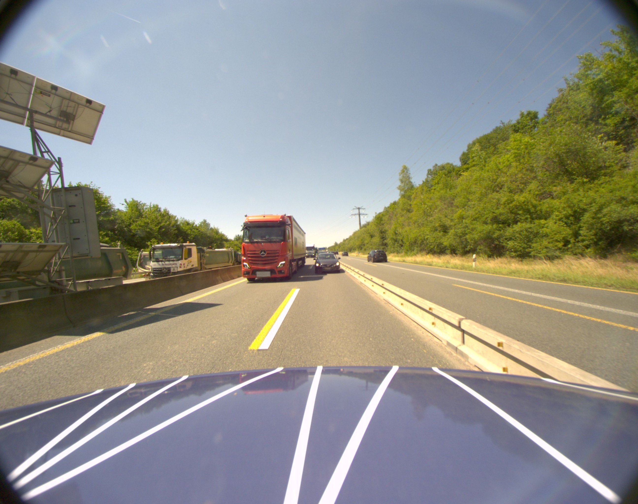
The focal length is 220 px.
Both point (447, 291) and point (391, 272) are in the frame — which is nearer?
point (447, 291)

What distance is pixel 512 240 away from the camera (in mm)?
14708

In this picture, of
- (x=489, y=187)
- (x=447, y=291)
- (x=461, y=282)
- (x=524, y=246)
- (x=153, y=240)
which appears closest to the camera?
(x=447, y=291)

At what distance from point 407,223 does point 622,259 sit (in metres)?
32.8

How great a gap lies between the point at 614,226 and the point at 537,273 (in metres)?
3.56

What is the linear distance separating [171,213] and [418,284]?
205 ft

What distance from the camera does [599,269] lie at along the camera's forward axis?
10.0 m

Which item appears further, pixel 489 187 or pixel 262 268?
pixel 489 187

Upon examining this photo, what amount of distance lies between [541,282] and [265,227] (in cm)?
1295

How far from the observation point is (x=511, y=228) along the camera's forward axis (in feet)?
48.9

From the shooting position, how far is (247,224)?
39.5 ft

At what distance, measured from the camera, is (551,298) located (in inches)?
267

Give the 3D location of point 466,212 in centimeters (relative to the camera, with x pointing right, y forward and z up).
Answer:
(1506, 2309, 437)

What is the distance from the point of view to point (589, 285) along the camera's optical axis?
8.18m

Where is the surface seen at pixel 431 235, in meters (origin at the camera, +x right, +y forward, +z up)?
(12.45, 25.02, 2.08)

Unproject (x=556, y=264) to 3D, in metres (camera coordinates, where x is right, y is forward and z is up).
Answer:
(10.90, 10.33, -0.47)

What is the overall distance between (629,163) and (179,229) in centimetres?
6736

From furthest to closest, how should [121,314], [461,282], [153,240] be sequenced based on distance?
1. [153,240]
2. [461,282]
3. [121,314]

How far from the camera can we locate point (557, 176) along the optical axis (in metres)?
15.4

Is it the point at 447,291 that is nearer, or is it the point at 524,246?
the point at 447,291

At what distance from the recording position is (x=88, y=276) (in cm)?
897

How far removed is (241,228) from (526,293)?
1252 centimetres

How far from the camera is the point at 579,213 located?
37.9 ft
